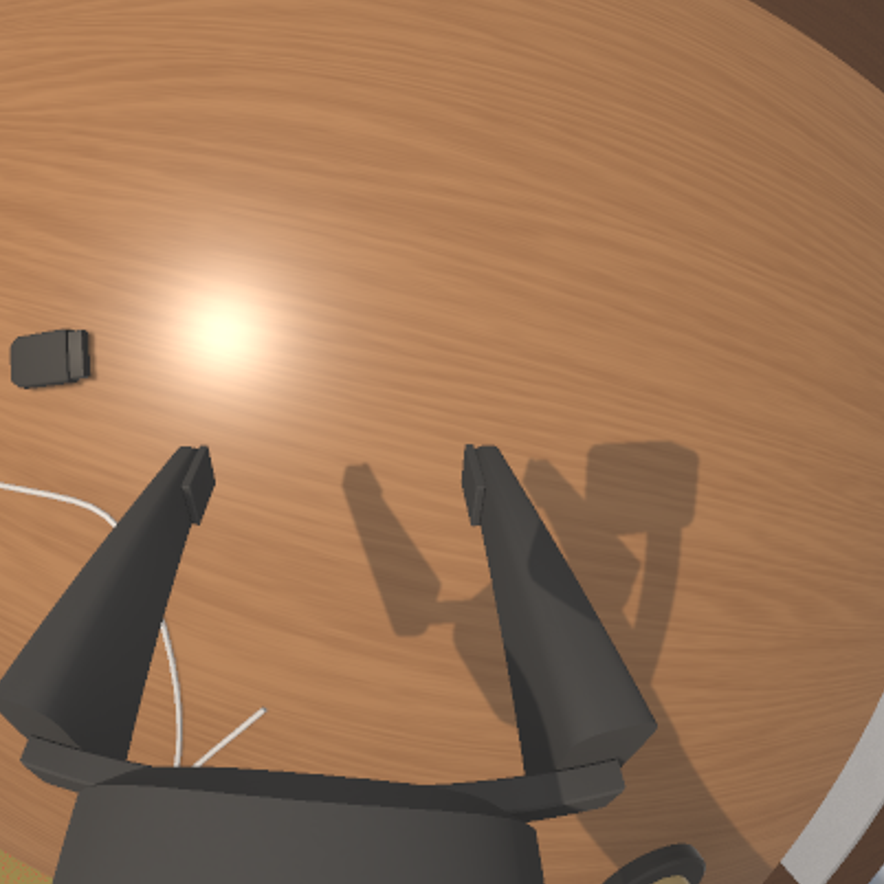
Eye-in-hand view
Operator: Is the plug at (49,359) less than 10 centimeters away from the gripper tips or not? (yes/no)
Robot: No.
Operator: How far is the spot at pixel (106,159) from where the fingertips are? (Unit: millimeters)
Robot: 224 millimeters.
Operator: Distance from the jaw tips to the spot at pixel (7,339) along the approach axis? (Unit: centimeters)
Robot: 11 centimeters.
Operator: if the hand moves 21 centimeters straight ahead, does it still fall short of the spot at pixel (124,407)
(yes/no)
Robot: No.
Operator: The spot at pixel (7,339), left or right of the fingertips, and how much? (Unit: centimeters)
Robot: Left: 19 centimeters.
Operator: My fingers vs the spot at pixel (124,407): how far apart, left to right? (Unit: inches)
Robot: Left: 4 inches.
